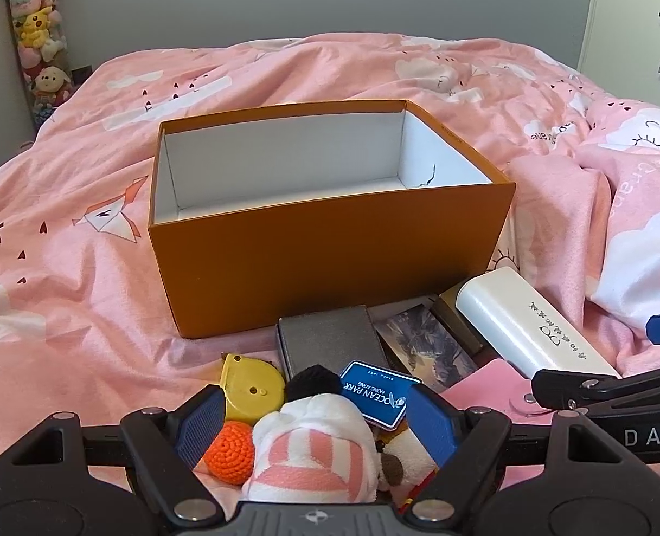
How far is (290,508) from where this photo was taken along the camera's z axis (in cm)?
5.8

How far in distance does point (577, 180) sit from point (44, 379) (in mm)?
527

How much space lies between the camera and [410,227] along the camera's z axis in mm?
315

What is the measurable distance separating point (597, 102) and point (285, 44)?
2.629 feet

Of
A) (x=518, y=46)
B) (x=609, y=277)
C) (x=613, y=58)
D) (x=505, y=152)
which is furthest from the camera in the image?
(x=613, y=58)

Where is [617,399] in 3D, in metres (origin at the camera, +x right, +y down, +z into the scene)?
(0.107, 0.046, 0.116)

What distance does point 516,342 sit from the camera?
0.949 ft

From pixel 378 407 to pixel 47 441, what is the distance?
7.91 inches

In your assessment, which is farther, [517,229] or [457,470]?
[517,229]

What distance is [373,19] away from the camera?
6.112 feet

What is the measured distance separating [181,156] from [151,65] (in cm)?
67.0

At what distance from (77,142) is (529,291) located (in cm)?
59.5

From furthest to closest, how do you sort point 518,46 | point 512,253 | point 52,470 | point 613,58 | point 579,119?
point 613,58 > point 518,46 > point 579,119 > point 512,253 > point 52,470

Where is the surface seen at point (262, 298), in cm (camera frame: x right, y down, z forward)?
(-5.3, 2.4, 31.4)

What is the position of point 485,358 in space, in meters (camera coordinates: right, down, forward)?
(0.134, 0.076, 0.323)

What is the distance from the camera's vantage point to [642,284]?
277 millimetres

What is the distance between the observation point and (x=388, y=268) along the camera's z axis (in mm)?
334

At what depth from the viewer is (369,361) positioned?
0.286 m

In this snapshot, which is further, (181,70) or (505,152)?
(181,70)

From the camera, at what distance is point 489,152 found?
579 millimetres

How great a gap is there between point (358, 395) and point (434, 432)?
151 millimetres

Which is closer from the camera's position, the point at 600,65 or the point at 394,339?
the point at 394,339

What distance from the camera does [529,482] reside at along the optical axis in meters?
0.061
